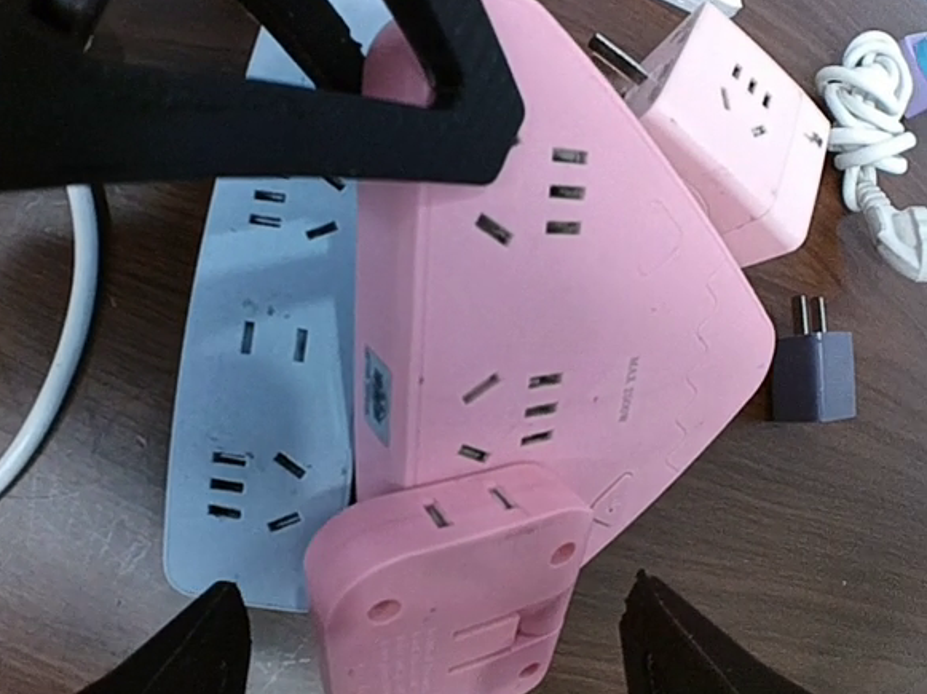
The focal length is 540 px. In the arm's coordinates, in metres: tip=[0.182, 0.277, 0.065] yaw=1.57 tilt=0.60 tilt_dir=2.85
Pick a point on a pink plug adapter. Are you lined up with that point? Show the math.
Pink plug adapter: at (442, 584)
Spot straight below the gripper: (436, 616)
Error right in the image ≈ -0.001 m
Error up in the image ≈ 0.010 m
Image right, in the arm's axes = (cos(yaw), sin(yaw)) = (cos(1.57), sin(1.57)) = (0.001, 1.000)
Image up, in the arm's axes = (-sin(yaw), cos(yaw)) = (-1.000, 0.001)
Move = error right · image right + error up · image up = -0.001 · (0.001, 1.000) + 0.010 · (-1.000, 0.001) = (-0.010, -0.001) m
Goal = tip + move = (0.182, 0.277) + (-0.010, -0.001) = (0.172, 0.276) m
Distance to move = √((-0.010)² + (-0.001)²) = 0.010 m
Lined up (within 0.02 m)? 0.010 < 0.02, so yes
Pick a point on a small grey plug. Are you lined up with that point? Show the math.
Small grey plug: at (814, 361)
Spot straight below the gripper: (436, 616)
Error right in the image ≈ 0.148 m
Error up in the image ≈ 0.050 m
Image right, in the arm's axes = (cos(yaw), sin(yaw)) = (cos(1.57), sin(1.57)) = (0.001, 1.000)
Image up, in the arm's axes = (-sin(yaw), cos(yaw)) = (-1.000, 0.001)
Move = error right · image right + error up · image up = 0.148 · (0.001, 1.000) + 0.050 · (-1.000, 0.001) = (-0.050, 0.148) m
Goal = tip + move = (0.182, 0.277) + (-0.050, 0.148) = (0.132, 0.425) m
Distance to move = √((-0.050)² + 0.148²) = 0.156 m
Lined up (within 0.02 m)? 0.156 ≥ 0.02, so no
